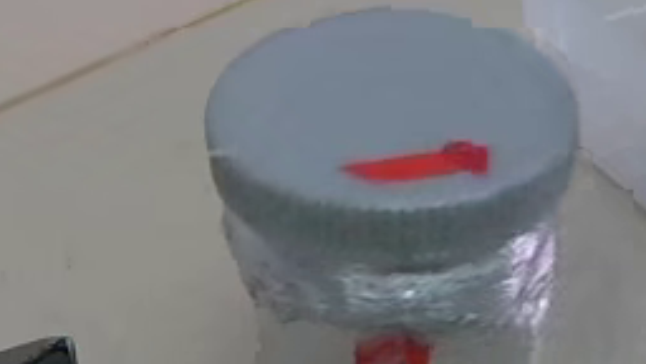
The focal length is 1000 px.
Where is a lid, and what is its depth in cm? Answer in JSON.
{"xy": [392, 125], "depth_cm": 14.0}
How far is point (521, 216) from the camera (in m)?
0.14
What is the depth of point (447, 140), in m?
0.14
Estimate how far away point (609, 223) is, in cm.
28.1
